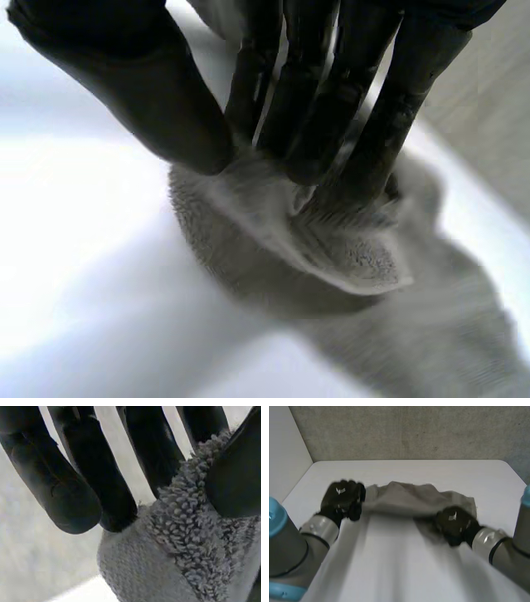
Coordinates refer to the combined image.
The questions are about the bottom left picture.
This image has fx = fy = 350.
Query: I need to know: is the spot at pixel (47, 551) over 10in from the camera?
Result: yes
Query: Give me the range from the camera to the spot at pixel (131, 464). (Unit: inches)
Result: Its depth is about 28.4in.
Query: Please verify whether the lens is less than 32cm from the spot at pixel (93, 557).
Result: no
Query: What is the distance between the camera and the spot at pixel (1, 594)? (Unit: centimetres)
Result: Roughly 66.6cm.
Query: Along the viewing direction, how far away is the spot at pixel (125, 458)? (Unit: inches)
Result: About 28.3in.
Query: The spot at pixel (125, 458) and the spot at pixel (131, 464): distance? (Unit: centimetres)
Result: Roughly 1.7cm.
